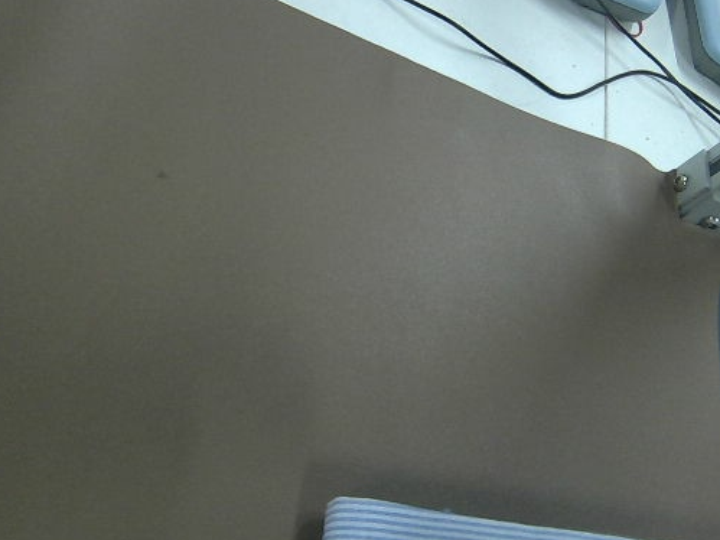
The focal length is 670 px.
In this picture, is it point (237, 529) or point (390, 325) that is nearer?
point (237, 529)

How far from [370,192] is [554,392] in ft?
0.378

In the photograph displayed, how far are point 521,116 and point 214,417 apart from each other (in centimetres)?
22.0

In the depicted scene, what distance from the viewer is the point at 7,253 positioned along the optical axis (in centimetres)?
22.6

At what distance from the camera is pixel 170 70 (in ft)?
0.921

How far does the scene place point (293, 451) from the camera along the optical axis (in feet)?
0.764

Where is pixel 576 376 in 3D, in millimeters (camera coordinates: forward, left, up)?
(289, -93, -46)

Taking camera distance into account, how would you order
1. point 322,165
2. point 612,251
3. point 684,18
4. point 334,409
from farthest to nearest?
point 684,18, point 612,251, point 322,165, point 334,409

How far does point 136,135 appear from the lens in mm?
262

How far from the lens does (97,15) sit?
10.96 inches

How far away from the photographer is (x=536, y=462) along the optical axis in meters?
0.265

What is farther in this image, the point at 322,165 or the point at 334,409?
the point at 322,165

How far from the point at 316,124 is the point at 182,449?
149mm

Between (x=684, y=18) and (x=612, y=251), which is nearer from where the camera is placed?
(x=612, y=251)

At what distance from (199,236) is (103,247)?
3.4 centimetres

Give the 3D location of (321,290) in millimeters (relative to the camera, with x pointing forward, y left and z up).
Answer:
(262, 15, -8)

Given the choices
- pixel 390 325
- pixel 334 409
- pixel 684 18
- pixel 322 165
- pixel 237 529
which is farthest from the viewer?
pixel 684 18

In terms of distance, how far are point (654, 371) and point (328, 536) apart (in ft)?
0.576

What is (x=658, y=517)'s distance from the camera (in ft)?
0.897

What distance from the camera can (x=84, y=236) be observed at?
0.238 meters

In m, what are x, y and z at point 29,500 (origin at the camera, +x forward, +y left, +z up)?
(0.199, 0.096, -0.067)

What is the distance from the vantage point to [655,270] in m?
0.333

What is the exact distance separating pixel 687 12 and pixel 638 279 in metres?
0.445
